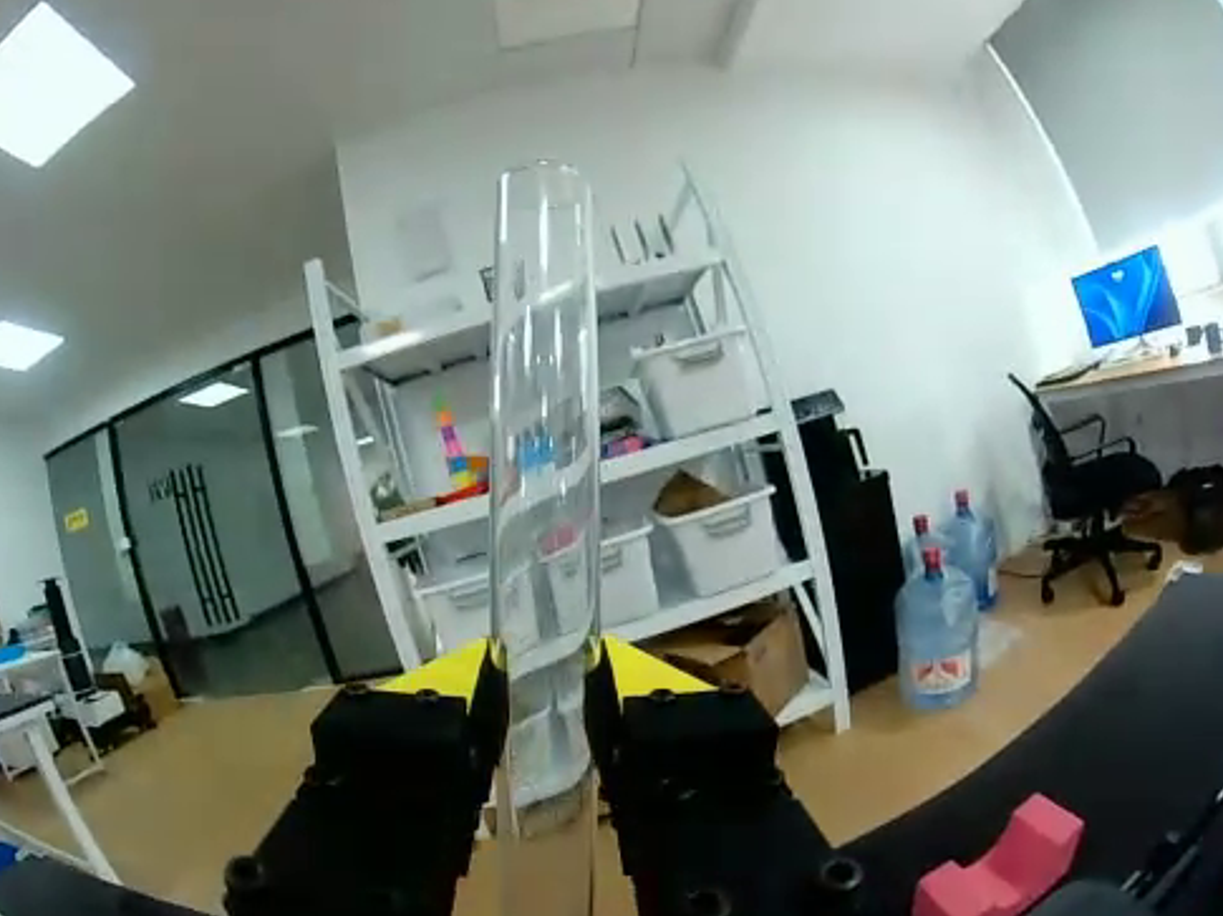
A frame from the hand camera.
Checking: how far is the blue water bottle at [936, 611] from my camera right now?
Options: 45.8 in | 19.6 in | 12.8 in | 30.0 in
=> 45.8 in
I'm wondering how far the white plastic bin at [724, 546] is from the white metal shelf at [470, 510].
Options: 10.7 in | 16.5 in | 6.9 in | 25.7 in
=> 25.7 in
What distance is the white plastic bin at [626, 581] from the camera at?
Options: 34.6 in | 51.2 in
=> 51.2 in
